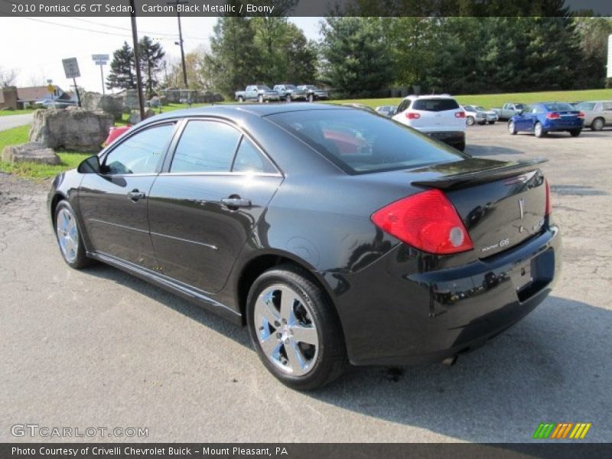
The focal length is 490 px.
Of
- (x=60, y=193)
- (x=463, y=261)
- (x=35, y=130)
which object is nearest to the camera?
(x=463, y=261)

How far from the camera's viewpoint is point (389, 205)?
245 centimetres

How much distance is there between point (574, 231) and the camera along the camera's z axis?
602cm

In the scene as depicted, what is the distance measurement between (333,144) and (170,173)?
132 cm

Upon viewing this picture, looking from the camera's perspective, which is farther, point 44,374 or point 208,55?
point 208,55

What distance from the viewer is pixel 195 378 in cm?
307

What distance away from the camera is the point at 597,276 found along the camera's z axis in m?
4.52

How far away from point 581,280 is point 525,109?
21.7 m

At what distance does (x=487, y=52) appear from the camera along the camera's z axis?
2301 inches

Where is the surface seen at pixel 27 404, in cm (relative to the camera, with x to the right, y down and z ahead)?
(-160, 100, 283)

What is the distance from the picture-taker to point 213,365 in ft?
10.6

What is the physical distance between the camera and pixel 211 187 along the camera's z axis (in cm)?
327

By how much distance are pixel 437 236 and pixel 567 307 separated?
217 cm

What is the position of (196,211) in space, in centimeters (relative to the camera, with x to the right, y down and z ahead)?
(-73, -12, 333)

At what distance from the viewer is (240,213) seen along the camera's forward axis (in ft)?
9.95

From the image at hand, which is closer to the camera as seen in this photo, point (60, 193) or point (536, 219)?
point (536, 219)

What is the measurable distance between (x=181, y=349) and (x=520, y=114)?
23.2 meters

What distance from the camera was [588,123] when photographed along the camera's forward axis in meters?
25.4

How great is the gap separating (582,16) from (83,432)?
295ft

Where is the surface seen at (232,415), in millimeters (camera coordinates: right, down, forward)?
(-400, 1015, 2703)

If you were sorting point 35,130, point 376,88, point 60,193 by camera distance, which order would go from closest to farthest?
point 60,193 < point 35,130 < point 376,88

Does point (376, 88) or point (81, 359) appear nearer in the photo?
point (81, 359)

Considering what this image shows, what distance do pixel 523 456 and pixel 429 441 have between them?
429mm
